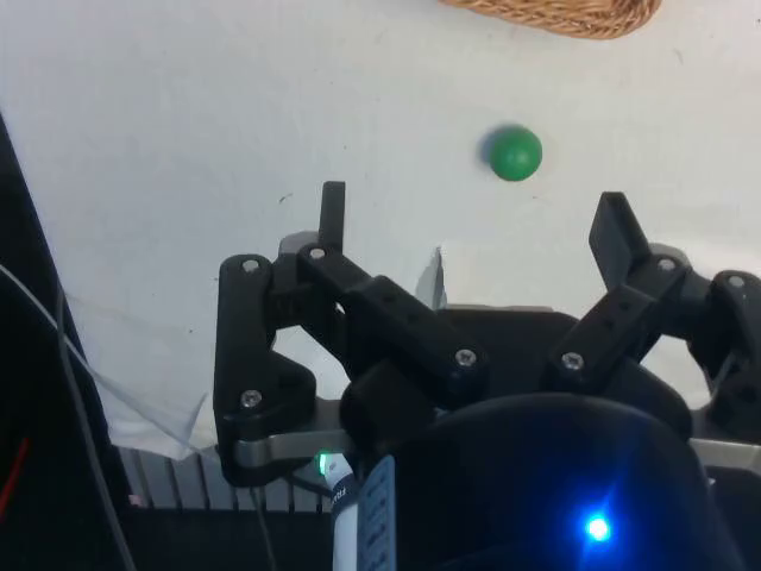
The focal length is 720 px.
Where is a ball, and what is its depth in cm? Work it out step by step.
Location: (514, 154)
Edge pixels: (515, 126), (515, 180)
Size in the image = 180 − 126 = 54 px
Physical size ≈ 4.2 cm
Depth = focal length × physical size / size in the image = 720 × 4.2 / 54 = 56.0 cm
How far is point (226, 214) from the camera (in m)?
0.66
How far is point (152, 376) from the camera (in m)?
0.83
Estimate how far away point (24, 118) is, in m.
0.59
